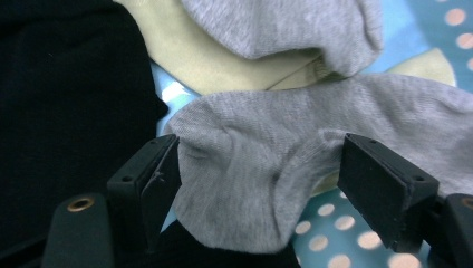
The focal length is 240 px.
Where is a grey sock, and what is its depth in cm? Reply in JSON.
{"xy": [261, 28], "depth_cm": 10.5}
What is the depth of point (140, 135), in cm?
12.3
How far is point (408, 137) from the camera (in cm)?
10.8
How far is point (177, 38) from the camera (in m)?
0.126
